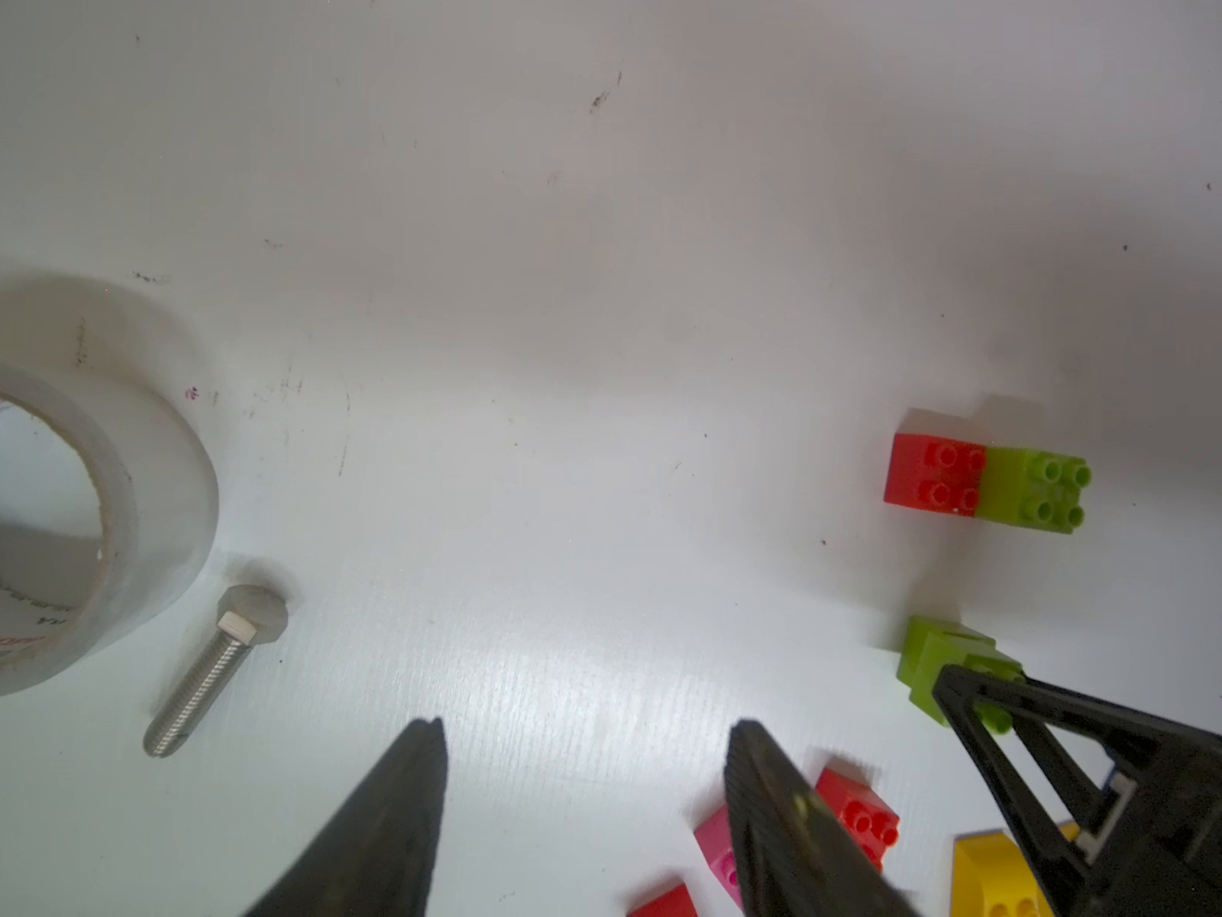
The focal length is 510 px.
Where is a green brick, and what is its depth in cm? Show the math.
Pixel: (1034, 482)
Edges: (1027, 526), (1041, 451)
Size in pixels = sqrt((1041 - 1027)**2 + (526 - 451)**2) = 76 px
Actual size ~ 3.1 cm
Distance from the camera = focal length * actual size / size in pixels = 510 * 3.1 / 76 = 20.8 cm
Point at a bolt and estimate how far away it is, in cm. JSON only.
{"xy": [250, 609], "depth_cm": 18.8}
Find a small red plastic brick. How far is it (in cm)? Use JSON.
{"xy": [937, 466], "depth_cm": 23.2}
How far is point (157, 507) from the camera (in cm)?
16.3
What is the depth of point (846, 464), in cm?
24.5
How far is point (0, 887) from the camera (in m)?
0.194
